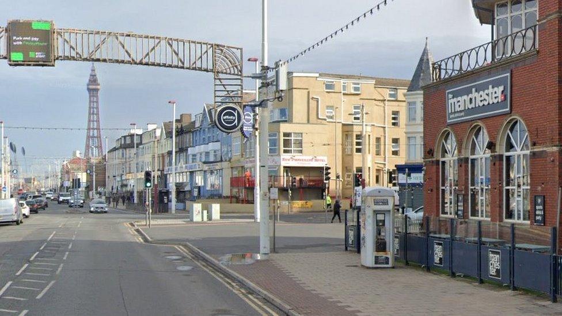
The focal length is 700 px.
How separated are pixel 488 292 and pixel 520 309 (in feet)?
6.83

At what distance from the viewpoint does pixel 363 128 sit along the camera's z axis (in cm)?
5538

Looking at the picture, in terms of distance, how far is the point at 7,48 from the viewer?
83.6 feet

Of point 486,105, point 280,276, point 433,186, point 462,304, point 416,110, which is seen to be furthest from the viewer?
point 416,110

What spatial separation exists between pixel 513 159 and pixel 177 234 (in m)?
18.6

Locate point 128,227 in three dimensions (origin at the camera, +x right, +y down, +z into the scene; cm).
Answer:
(-937, 429, 4300)

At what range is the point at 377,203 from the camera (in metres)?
19.2

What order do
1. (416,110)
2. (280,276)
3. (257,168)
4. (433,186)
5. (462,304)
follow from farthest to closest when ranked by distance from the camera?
(416,110) → (257,168) → (433,186) → (280,276) → (462,304)

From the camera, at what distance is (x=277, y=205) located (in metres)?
55.2

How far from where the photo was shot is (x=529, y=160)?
19906 mm

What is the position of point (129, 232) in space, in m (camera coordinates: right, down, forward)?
(-8.32, 4.07, 38.31)

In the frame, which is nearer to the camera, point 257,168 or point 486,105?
point 486,105

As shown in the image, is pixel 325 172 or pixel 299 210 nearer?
pixel 325 172

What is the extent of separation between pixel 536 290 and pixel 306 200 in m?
55.5

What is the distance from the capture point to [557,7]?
18.2 m

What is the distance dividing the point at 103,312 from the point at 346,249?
13.1 meters

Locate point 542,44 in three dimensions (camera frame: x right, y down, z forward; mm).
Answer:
(7090, -3080, 18969)

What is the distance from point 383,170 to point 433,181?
4571 cm

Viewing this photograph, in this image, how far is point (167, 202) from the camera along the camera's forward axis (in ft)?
236

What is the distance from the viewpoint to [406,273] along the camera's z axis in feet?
59.5

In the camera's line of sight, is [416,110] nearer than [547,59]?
No

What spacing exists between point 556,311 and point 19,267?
14.5 metres

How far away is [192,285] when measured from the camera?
16.5 meters
